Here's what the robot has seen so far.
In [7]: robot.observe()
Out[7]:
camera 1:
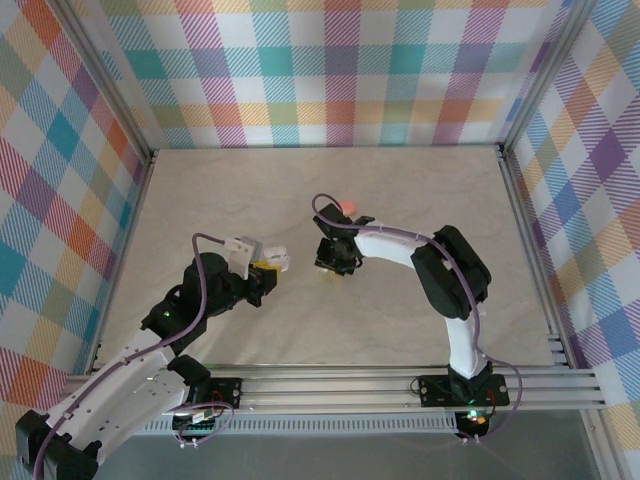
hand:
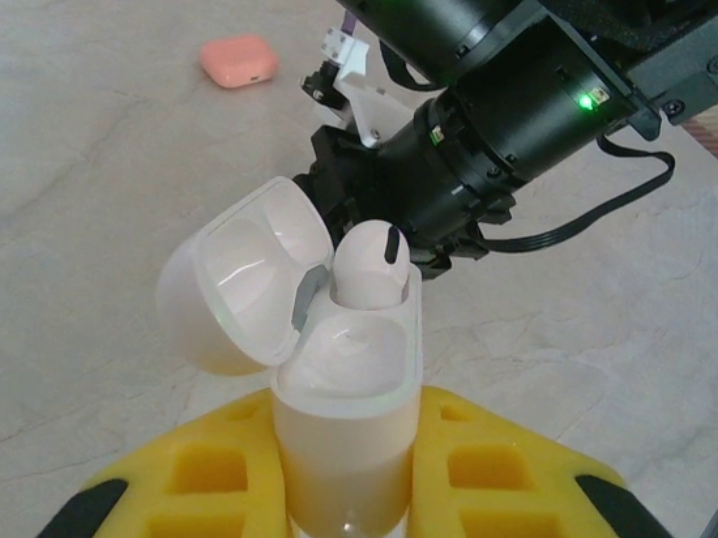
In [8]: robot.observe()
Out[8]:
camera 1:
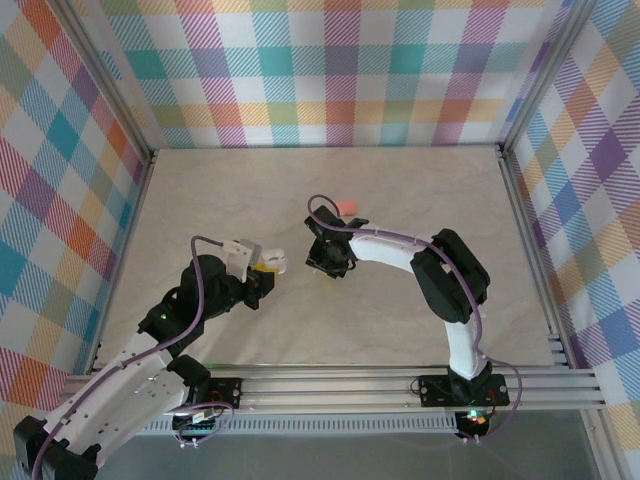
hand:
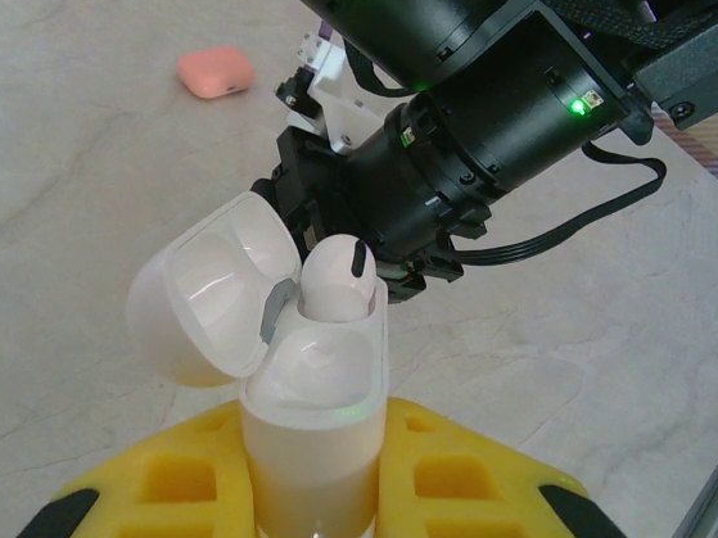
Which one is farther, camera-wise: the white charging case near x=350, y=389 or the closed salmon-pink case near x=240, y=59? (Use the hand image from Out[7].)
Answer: The closed salmon-pink case
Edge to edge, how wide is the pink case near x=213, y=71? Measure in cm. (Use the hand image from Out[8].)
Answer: 6.0 cm
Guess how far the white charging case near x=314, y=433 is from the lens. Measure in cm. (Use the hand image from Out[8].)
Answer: 6.4 cm
